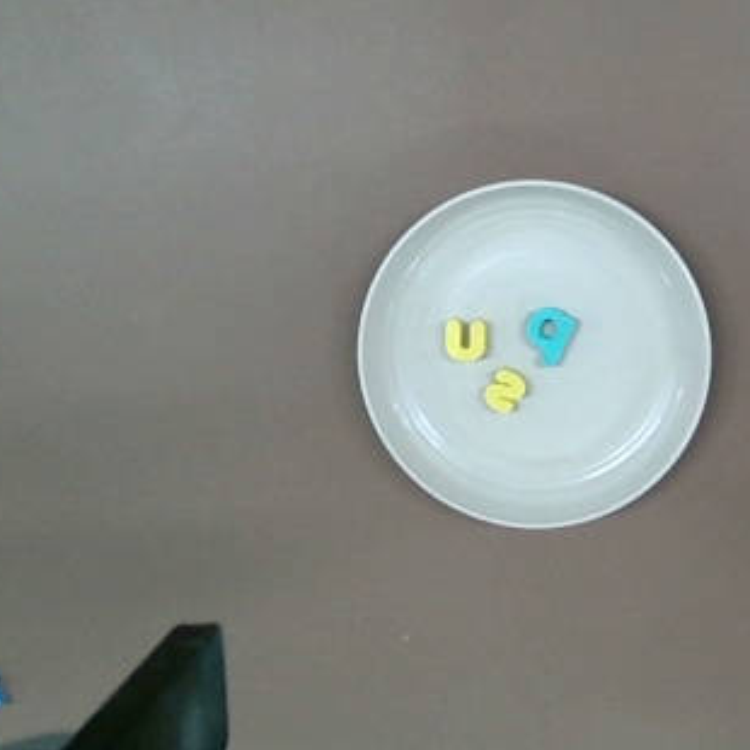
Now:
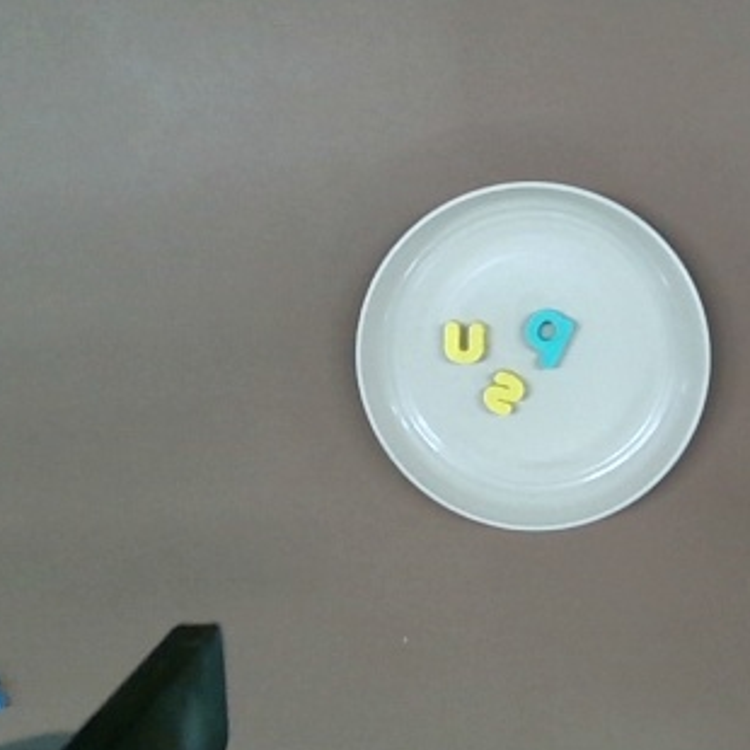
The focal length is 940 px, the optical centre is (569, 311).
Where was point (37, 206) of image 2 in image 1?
[39, 204]
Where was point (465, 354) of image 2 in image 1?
[467, 352]
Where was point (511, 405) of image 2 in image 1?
[513, 403]
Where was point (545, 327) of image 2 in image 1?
[546, 325]
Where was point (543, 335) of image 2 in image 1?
[544, 333]
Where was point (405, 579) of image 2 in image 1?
[406, 577]
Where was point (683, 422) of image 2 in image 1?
[684, 420]
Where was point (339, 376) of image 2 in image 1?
[341, 373]
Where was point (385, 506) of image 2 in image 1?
[387, 504]
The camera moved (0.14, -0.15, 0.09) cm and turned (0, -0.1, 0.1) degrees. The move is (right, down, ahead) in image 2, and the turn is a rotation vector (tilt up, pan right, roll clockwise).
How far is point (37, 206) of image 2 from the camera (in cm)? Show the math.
Same point in image 1: (39, 204)
Lens distortion: small
Corrected for the turn = (39, 204) rotated by (0, 0.1, -0.1) degrees = (41, 205)
Shift in x = 41 - 37 = 4 px, too small to triangulate
Estimated depth ≈ 55.3 cm
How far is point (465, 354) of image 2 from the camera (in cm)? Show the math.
Same point in image 1: (467, 352)
Lens distortion: small
Corrected for the turn = (467, 352) rotated by (0, 0.1, -0.1) degrees = (469, 352)
Shift in x = 469 - 465 = 4 px, too small to triangulate
Estimated depth ≈ 54.2 cm
